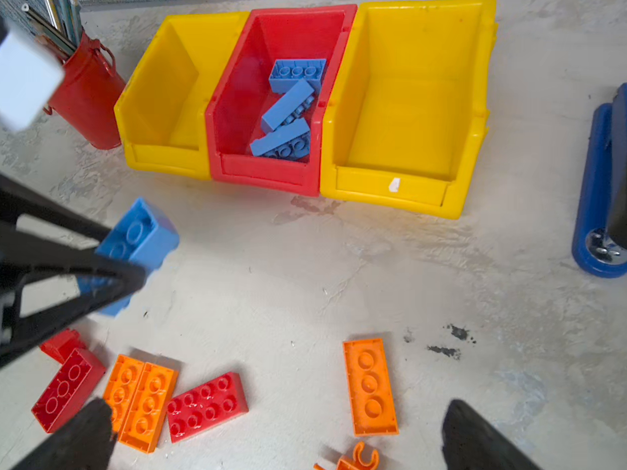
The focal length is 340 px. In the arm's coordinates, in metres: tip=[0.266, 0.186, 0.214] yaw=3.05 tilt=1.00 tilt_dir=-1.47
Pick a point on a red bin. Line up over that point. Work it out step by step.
Red bin: pixel (265, 180)
Where the gripper would land: (346, 430)
Offset right in the picture ≈ -0.054 m
Offset up in the picture ≈ 0.204 m
Picture right, in the arm's axes = (cos(yaw), sin(yaw)) = (cos(3.05), sin(3.05)) = (-0.996, 0.091)
Picture up, in the arm's axes = (-sin(yaw), cos(yaw)) = (-0.091, -0.996)
Move = offset right × picture right + offset up × picture up = -0.054 × (-0.996, 0.091) + 0.204 × (-0.091, -0.996) = (0.035, -0.208) m
Goal = tip + move = (0.266, 0.186) + (0.035, -0.208) = (0.301, -0.022) m
Length of the move = √(0.035² + (-0.208)²) = 0.211 m
Lined up to begin with (within 0.02 m)? 0.211 ≥ 0.02, so no
